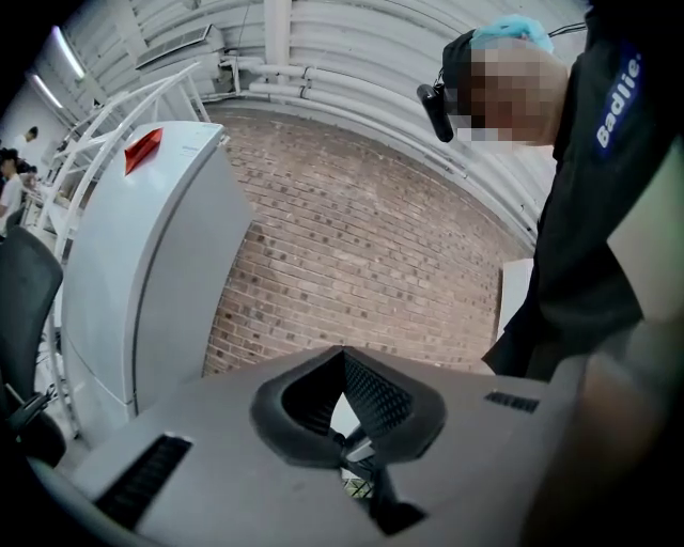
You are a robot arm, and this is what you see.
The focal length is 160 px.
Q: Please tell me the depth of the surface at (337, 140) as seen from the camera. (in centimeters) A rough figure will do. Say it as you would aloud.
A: one hundred eleven centimetres
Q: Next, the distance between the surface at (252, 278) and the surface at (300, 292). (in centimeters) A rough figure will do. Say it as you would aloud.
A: twenty-nine centimetres
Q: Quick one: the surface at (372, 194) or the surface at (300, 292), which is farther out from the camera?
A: the surface at (372, 194)
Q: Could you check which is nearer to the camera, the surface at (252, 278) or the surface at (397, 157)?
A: the surface at (252, 278)
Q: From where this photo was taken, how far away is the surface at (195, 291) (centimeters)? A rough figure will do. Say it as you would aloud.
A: fifty centimetres
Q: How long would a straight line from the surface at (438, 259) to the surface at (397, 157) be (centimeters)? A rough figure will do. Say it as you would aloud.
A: ninety-five centimetres
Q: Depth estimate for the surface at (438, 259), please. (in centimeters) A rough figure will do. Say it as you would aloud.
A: one hundred twelve centimetres
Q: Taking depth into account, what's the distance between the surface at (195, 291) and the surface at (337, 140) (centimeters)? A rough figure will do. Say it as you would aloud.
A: one hundred forty centimetres
